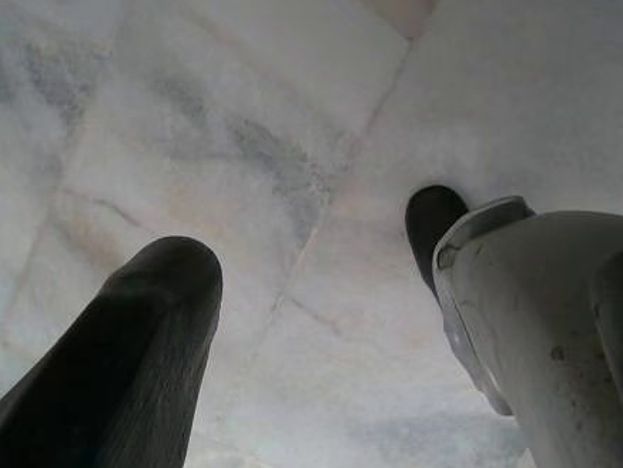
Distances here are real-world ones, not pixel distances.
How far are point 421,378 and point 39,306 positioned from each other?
42.3 centimetres

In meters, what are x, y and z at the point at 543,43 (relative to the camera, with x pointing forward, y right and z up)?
(0.563, 0.232, 0.191)

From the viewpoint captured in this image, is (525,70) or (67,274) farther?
(67,274)

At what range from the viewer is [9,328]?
2.210 feet

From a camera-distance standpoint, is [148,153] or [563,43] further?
[148,153]

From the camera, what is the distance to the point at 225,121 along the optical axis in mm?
605

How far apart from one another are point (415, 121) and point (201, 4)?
0.253 m

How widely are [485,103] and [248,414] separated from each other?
0.413 meters

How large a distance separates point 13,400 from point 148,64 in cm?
62.2

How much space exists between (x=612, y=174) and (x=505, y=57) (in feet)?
0.521

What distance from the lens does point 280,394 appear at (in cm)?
63.3

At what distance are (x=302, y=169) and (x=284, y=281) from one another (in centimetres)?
11.9

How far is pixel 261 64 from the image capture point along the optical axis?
2.024ft

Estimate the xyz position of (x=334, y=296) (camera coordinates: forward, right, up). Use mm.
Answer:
(611, 25, -65)

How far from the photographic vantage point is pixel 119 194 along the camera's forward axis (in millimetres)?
633

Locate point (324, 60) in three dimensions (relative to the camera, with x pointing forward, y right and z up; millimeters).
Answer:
(605, 14, 179)

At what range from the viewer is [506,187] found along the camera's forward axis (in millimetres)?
569

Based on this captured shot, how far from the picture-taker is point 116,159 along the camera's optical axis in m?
0.628

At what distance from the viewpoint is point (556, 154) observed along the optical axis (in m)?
0.559

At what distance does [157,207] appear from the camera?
62.7 cm
